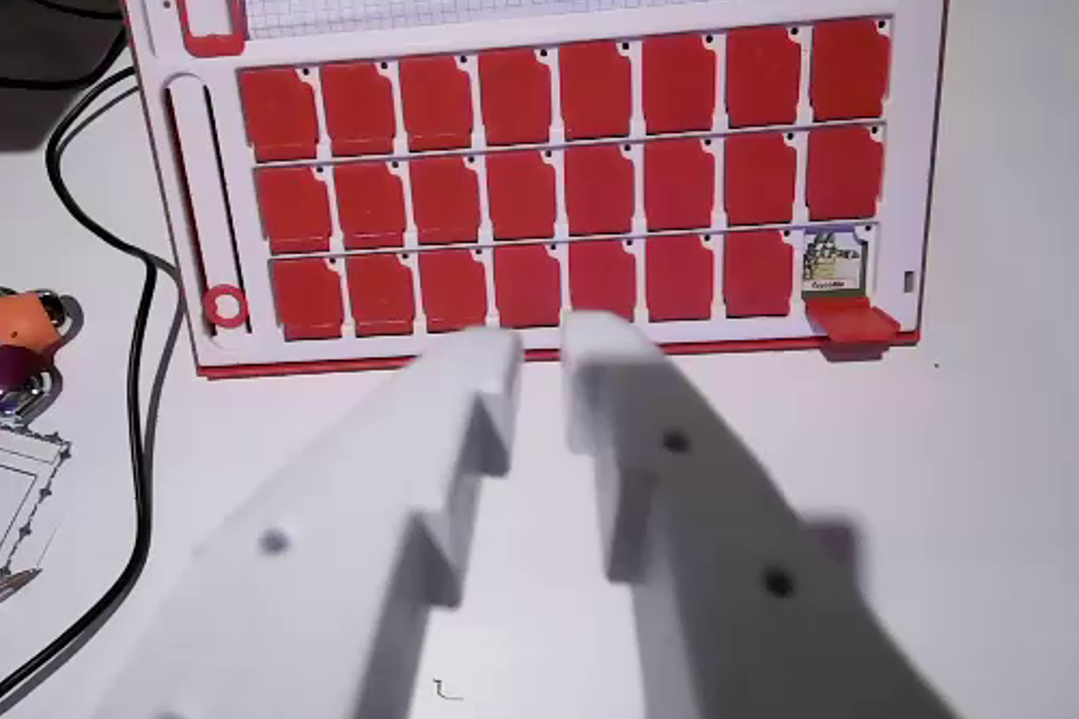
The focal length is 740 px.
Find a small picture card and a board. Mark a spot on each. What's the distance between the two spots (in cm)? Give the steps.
Small picture card: at (834, 261), depth ≈ 30.3 cm
Board: at (528, 95), depth ≈ 29.1 cm
Gap in the image plane ≈ 14.0 cm
Depth gap = 30.3 - 29.1 = 1.2 cm
Distance = sqrt(gap in the image plane^2 + depth gap^2) = sqrt(14.0^2 + 1.2^2) = 14.1 cm
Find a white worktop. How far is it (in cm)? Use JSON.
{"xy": [1054, 483], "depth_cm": 28.3}
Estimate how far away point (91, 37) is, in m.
0.46
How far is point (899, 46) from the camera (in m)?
0.28
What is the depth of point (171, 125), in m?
0.30
